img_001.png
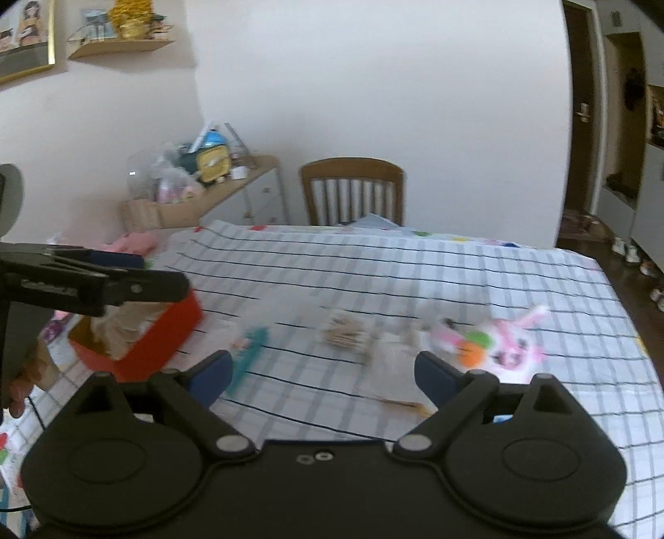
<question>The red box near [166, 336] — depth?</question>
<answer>~394 millimeters</answer>
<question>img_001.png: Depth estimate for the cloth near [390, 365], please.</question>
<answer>~315 millimeters</answer>
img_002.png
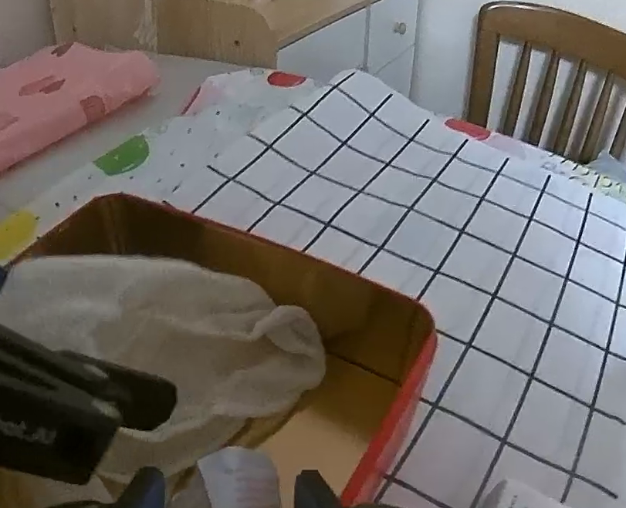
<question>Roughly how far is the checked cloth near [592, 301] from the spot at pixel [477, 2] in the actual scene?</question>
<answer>~874 millimeters</answer>
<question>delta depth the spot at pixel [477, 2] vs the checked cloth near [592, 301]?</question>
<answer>~686 millimeters</answer>
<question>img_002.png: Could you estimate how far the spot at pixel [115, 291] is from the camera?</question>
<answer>~217 millimeters</answer>
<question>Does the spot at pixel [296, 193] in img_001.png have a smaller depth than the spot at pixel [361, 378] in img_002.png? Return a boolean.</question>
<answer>false</answer>
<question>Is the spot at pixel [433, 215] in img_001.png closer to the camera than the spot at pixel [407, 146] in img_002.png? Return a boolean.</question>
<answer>false</answer>
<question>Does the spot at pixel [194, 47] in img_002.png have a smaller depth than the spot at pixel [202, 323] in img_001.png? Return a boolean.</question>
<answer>false</answer>
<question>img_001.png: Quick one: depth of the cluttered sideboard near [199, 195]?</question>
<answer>~964 millimeters</answer>
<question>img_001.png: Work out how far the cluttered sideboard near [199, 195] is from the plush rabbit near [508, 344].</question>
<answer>~998 millimeters</answer>
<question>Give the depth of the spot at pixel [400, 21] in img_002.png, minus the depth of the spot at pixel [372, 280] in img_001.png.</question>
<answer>468 millimeters</answer>
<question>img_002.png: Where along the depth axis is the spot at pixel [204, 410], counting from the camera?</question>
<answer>~223 millimeters</answer>
